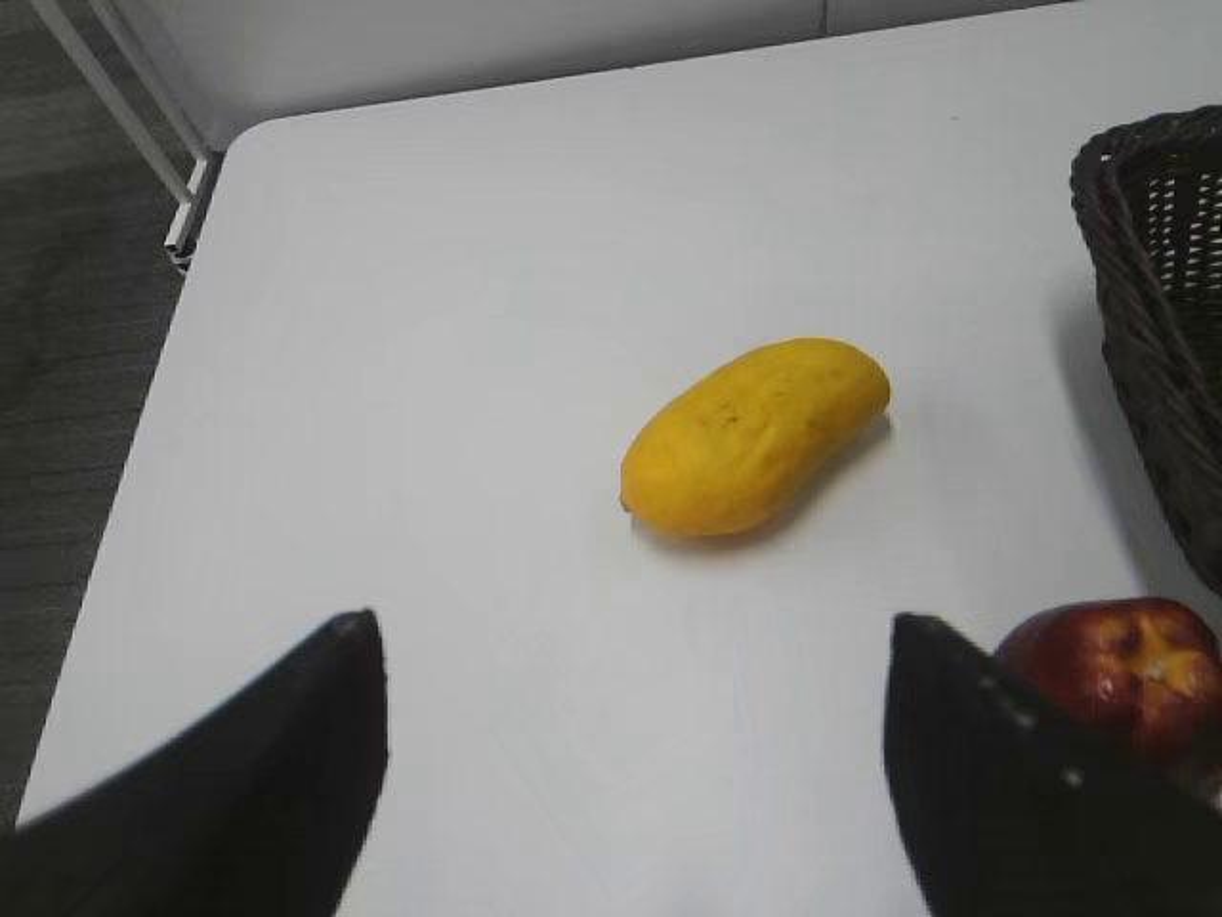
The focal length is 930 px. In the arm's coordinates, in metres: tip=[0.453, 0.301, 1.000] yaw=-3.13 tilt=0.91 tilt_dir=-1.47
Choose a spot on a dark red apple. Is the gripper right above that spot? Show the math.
Dark red apple: pixel (1131, 667)
Spot straight below the gripper: (698, 888)
Error right in the image ~ 0.129 m
Error up in the image ~ 0.051 m
Image right, in the arm's axes = (cos(yaw), sin(yaw)) = (cos(-3.13), sin(-3.13)) = (-1.000, -0.012)
Image up, in the arm's axes = (-sin(yaw), cos(yaw)) = (0.012, -1.000)
Move = error right * image right + error up * image up = 0.129 * (-1.000, -0.012) + 0.051 * (0.012, -1.000) = (-0.128, -0.053) m
Target = tip + move = (0.453, 0.301) + (-0.128, -0.053) = (0.325, 0.248) m
Distance to move = sqrt((-0.128)**2 + (-0.053)**2) = 0.139 m
Lined up (within 0.02 m)? 0.139 >= 0.02, so no
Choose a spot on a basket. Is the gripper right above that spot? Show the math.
Basket: pixel (1148, 176)
Spot straight below the gripper: (698, 888)
Error right in the image ~ 0.184 m
Error up in the image ~ 0.243 m
Image right, in the arm's axes = (cos(yaw), sin(yaw)) = (cos(-3.13), sin(-3.13)) = (-1.000, -0.012)
Image up, in the arm's axes = (-sin(yaw), cos(yaw)) = (0.012, -1.000)
Move = error right * image right + error up * image up = 0.184 * (-1.000, -0.012) + 0.243 * (0.012, -1.000) = (-0.181, -0.245) m
Target = tip + move = (0.453, 0.301) + (-0.181, -0.245) = (0.272, 0.056) m
Distance to move = sqrt((-0.181)**2 + (-0.245)**2) = 0.305 m
Lined up (within 0.02 m)? 0.305 >= 0.02, so no
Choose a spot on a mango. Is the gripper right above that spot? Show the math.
Mango: pixel (739, 444)
Spot straight below the gripper: (698, 888)
Error right in the image ~ 0.023 m
Error up in the image ~ 0.152 m
Image right, in the arm's axes = (cos(yaw), sin(yaw)) = (cos(-3.13), sin(-3.13)) = (-1.000, -0.012)
Image up, in the arm's axes = (-sin(yaw), cos(yaw)) = (0.012, -1.000)
Move = error right * image right + error up * image up = 0.023 * (-1.000, -0.012) + 0.152 * (0.012, -1.000) = (-0.021, -0.152) m
Target = tip + move = (0.453, 0.301) + (-0.021, -0.152) = (0.432, 0.149) m
Distance to move = sqrt((-0.021)**2 + (-0.152)**2) = 0.153 m
Lined up (within 0.02 m)? 0.153 >= 0.02, so no
